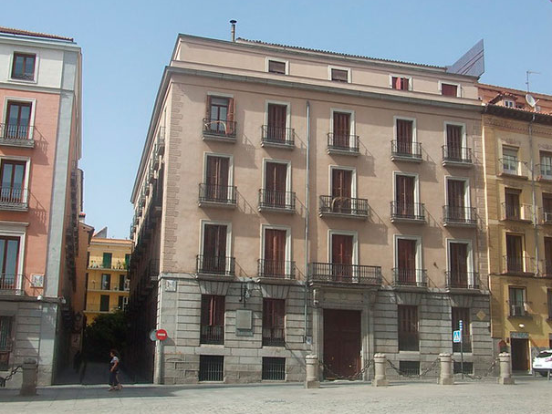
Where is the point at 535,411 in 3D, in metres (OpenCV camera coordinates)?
(6.47, 5.11, 17.26)

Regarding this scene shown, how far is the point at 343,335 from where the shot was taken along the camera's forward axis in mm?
35336

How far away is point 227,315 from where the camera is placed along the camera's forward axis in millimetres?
33256

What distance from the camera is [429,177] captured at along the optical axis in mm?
38465

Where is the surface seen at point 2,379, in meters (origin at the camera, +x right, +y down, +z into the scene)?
(-11.90, 7.51, 29.81)

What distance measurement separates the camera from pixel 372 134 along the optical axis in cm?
3802

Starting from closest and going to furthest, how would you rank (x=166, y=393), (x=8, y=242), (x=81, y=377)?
(x=166, y=393) → (x=8, y=242) → (x=81, y=377)

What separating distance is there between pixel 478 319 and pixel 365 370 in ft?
24.0

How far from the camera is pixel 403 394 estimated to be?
23.6 meters

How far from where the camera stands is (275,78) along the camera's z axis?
3643 centimetres

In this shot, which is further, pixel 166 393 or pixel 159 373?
pixel 159 373

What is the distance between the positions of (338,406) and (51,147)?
2015 centimetres

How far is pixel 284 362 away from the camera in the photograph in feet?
111

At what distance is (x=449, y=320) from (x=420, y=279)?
8.67ft

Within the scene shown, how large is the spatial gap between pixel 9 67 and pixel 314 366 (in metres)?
20.1

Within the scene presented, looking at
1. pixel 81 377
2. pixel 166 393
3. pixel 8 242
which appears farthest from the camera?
pixel 81 377

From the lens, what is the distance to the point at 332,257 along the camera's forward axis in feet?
117

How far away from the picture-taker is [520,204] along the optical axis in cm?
3985

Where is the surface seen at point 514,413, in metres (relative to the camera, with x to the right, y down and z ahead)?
(5.82, 5.05, 16.88)

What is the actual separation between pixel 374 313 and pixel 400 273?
271 centimetres

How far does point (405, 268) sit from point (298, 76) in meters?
11.8

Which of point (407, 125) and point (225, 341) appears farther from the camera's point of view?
point (407, 125)
